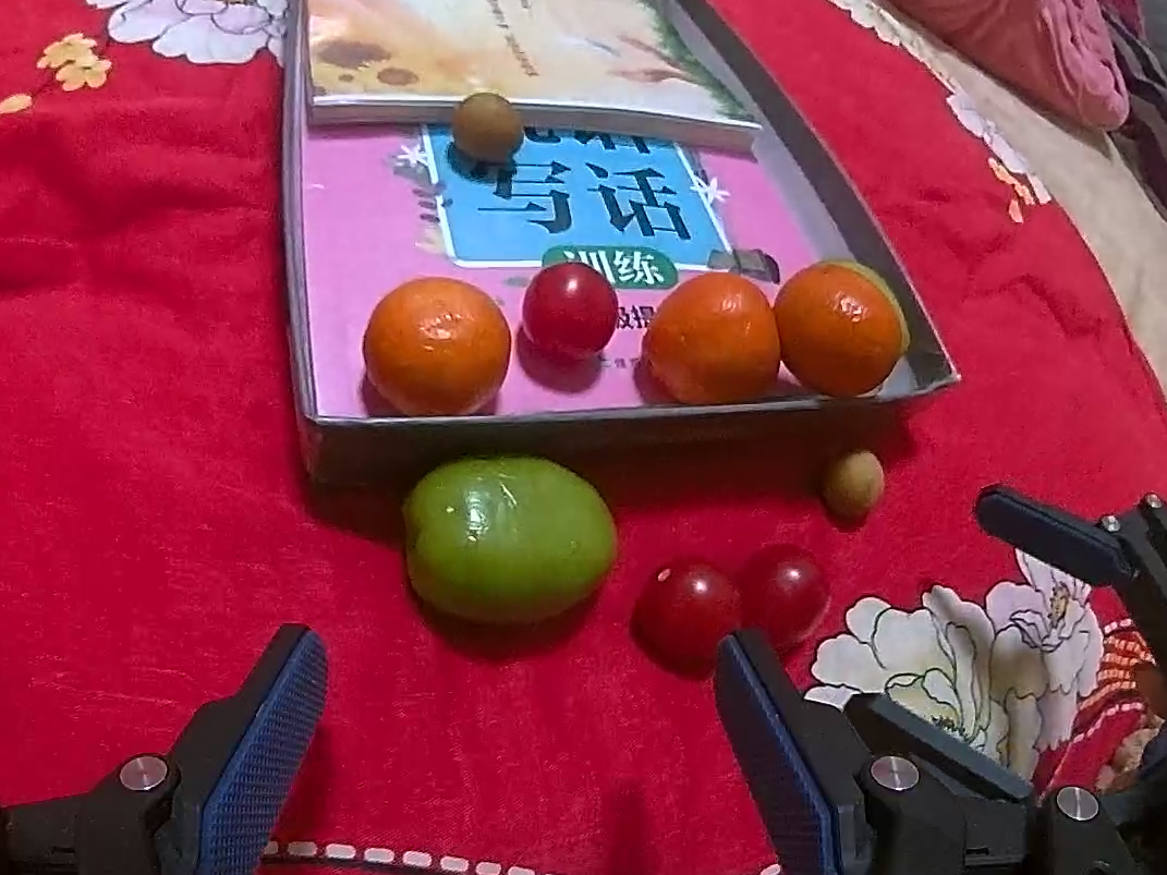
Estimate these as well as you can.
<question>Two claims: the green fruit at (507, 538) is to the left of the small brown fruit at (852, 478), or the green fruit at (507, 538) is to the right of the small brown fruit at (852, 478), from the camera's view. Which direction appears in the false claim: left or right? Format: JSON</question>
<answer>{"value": "right"}</answer>
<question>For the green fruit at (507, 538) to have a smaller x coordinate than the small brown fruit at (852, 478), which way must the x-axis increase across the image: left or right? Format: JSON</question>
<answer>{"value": "right"}</answer>
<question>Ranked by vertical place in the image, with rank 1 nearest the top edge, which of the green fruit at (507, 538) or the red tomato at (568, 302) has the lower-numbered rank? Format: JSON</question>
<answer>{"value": "the red tomato"}</answer>
